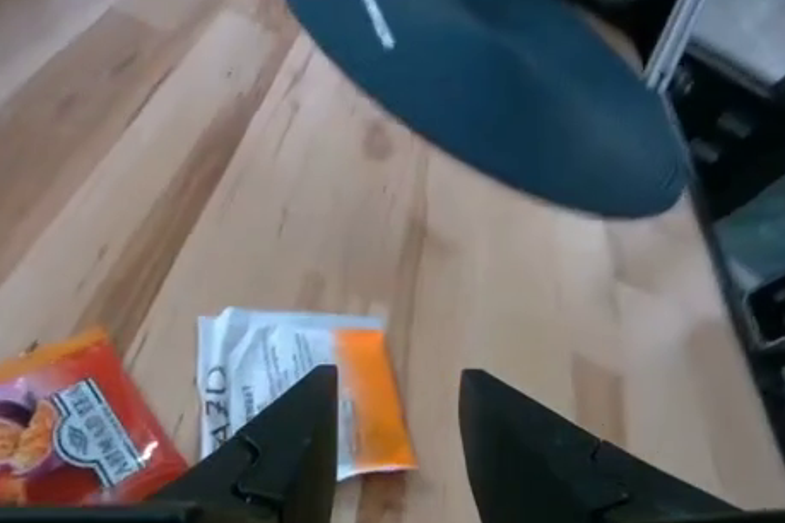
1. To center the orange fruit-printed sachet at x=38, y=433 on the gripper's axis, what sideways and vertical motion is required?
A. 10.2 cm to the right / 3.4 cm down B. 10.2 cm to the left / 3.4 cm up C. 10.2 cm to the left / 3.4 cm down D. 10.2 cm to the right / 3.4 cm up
C
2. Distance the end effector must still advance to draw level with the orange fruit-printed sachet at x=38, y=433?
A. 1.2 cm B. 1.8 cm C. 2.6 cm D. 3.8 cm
D
